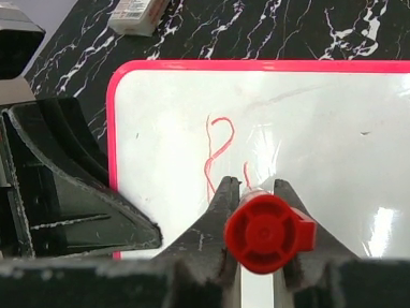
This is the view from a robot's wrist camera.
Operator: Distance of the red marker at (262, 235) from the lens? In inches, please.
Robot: 3.2in
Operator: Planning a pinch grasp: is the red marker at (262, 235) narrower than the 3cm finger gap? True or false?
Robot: True
